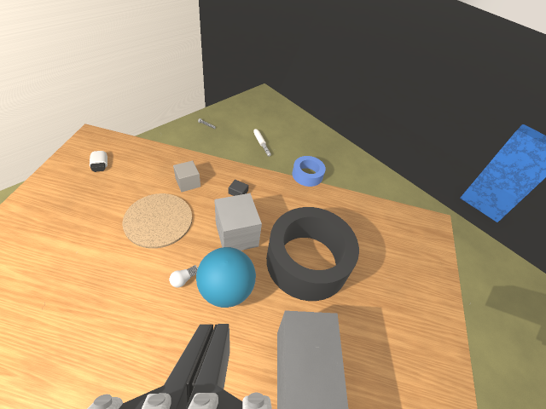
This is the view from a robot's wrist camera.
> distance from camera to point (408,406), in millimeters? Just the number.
338
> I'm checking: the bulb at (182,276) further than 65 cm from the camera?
Nope
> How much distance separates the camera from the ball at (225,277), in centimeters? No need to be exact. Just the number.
34
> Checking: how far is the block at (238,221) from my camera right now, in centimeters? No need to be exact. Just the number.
40
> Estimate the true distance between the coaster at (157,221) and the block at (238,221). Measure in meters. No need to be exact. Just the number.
0.12
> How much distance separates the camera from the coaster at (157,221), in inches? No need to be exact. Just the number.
18
